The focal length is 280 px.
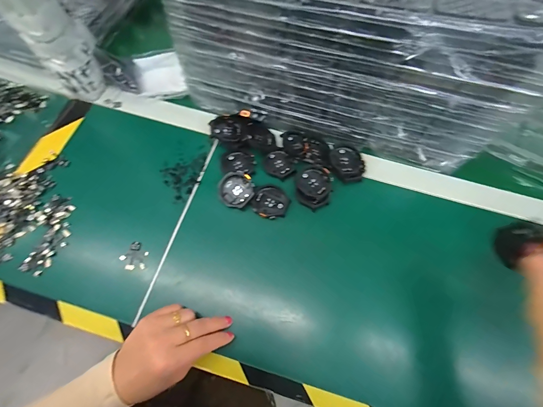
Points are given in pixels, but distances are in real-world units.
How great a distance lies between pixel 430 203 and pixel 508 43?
0.846 ft

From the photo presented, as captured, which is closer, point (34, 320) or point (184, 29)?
point (184, 29)

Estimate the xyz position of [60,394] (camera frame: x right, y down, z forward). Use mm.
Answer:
(-219, 198, 289)

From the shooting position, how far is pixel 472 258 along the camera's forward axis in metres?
0.42

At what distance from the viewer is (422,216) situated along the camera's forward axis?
1.560 ft

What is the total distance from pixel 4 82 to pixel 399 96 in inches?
24.19

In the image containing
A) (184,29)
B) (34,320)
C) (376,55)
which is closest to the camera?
(376,55)

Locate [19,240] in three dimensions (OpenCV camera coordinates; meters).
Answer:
(-0.325, 0.048, 0.360)

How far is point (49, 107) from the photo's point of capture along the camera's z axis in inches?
17.44

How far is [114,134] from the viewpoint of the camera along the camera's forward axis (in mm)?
435

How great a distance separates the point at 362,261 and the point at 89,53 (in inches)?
21.45

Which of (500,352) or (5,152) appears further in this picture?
(5,152)

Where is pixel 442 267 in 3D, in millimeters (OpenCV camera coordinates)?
(271, 101, 443)

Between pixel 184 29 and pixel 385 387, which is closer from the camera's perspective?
pixel 184 29

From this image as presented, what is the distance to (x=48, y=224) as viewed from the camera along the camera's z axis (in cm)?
36.9

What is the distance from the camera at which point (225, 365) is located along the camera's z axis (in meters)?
0.31

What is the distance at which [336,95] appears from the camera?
368mm

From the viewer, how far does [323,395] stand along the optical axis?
0.31m

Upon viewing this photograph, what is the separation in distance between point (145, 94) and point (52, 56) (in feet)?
0.41

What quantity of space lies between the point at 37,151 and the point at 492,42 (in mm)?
579

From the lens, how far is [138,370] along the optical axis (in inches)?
10.52

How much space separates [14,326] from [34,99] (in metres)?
1.05

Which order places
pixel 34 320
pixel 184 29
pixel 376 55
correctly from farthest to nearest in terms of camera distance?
pixel 34 320
pixel 184 29
pixel 376 55
